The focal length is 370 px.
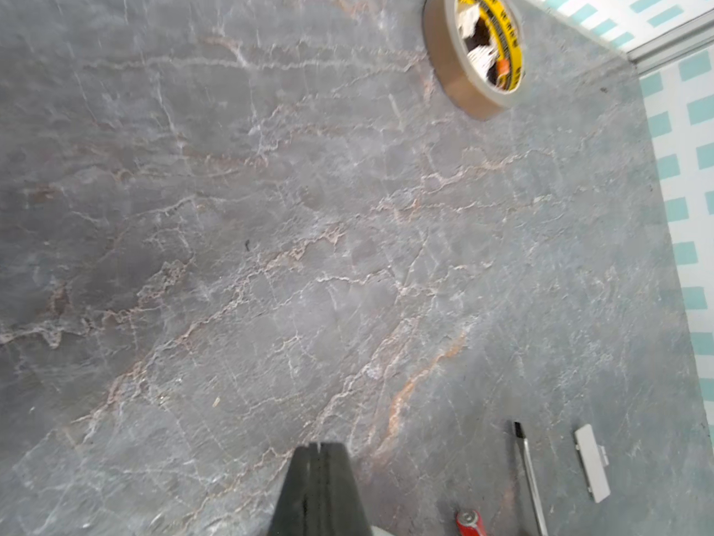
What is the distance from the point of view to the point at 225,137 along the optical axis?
16.4 cm

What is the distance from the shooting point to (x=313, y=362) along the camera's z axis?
179 millimetres

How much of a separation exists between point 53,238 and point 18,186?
20 mm

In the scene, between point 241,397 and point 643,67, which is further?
point 643,67

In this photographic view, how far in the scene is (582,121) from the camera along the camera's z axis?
413 mm

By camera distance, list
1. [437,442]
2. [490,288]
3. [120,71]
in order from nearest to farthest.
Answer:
1. [120,71]
2. [437,442]
3. [490,288]

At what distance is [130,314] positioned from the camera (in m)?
0.132

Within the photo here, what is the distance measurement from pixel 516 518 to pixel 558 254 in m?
0.197

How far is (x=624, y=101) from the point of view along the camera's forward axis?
500mm

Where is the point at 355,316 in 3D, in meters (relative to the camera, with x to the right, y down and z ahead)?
(-0.002, 0.024, 0.198)

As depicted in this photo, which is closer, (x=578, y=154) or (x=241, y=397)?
(x=241, y=397)

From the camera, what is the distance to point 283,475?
0.163m

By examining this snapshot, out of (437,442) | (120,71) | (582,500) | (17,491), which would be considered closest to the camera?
(17,491)

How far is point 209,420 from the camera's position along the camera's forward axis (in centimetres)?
14.6

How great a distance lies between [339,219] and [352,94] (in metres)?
0.073

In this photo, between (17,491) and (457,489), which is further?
(457,489)

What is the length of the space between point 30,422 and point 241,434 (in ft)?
0.244

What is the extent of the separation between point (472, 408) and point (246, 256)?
0.172 m

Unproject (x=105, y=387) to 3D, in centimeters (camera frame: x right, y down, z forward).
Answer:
(-9.1, 4.0, 12.4)

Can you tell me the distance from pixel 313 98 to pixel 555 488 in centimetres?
30.5

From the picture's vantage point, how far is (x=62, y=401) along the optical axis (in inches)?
4.58

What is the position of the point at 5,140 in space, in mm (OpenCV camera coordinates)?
(-122, -41, 113)

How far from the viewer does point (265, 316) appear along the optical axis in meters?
0.166
